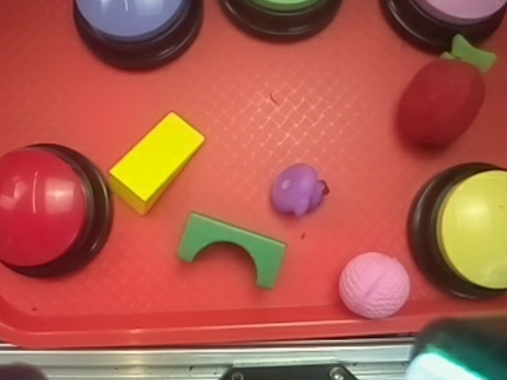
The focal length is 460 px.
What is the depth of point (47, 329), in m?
0.285
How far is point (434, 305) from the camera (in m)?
0.292
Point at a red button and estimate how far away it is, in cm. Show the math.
Location: (32, 207)
Edges: (39, 146), (39, 276)
Apparent size = 276 - 146 = 130 px
Physical size: about 8.1 cm
Depth = focal length * physical size / apparent size = 460 * 8.1 / 130 = 28.7 cm
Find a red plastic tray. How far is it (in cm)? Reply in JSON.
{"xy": [14, 308], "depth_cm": 29.3}
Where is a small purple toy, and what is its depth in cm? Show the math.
Location: (299, 189)
Edges: (278, 211), (316, 173)
Apparent size = sqrt((316 - 278)^2 + (211 - 173)^2) = 54 px
Physical size: about 3.2 cm
Depth = focal length * physical size / apparent size = 460 * 3.2 / 54 = 27.3 cm
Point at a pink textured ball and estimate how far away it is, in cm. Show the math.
Location: (374, 283)
Edges: (338, 285), (410, 285)
Apparent size = 410 - 338 = 72 px
Physical size: about 4.2 cm
Depth = focal length * physical size / apparent size = 460 * 4.2 / 72 = 26.8 cm
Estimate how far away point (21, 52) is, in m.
0.304
